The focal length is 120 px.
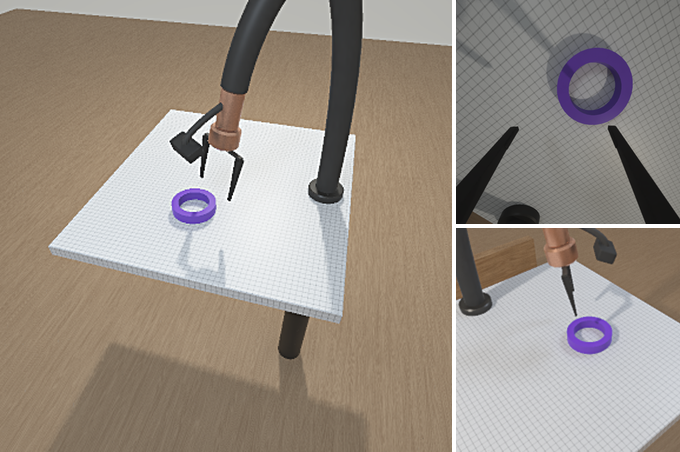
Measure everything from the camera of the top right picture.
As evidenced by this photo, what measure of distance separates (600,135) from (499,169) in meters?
0.209

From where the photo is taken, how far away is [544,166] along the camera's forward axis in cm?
24.3

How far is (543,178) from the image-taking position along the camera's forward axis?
25.4 cm

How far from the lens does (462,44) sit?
171 millimetres

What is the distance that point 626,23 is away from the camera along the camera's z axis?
0.534 ft

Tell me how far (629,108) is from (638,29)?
11.7 cm

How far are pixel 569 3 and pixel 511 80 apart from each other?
0.132m

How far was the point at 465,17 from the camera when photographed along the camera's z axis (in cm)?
16.1

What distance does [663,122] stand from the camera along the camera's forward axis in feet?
0.703

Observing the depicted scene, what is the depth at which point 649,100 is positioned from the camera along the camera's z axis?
0.200 meters

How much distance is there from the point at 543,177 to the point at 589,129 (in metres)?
0.142

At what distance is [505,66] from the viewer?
18.1 cm

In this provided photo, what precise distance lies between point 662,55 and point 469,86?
0.297m

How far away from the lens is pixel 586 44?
17.1 cm

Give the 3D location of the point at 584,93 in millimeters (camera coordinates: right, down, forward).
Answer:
(28, -30, 195)

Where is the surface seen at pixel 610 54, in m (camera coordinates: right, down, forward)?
(0.056, -0.075, 0.154)

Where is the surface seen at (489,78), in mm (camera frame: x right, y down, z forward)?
(-116, -49, 186)

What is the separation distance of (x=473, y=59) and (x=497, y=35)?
49mm
